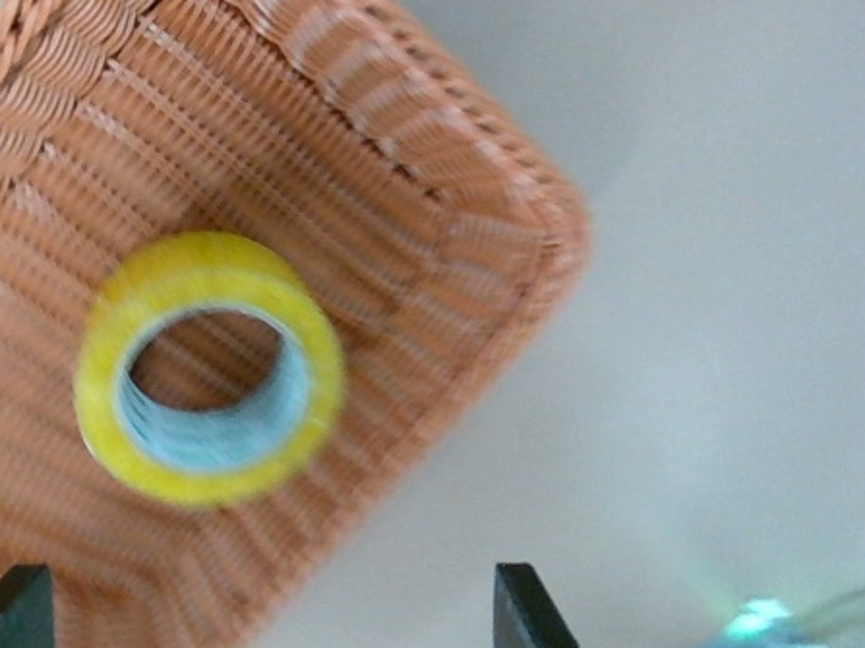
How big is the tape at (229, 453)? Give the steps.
Actual size ≈ 12.1 cm
Opposite edges: (209, 233), (209, 505)
Apparent size = 505 − 233 = 272 px
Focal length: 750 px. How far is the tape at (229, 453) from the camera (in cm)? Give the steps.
Depth = focal length × actual size / apparent size = 750 × 12.1 / 272 = 33.4 cm
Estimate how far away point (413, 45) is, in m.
0.28
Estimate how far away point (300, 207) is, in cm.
34.8
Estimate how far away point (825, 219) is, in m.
0.43
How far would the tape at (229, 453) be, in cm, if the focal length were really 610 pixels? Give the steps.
Depth = focal length × actual size / apparent size = 610 × 12.1 / 272 = 27.1 cm
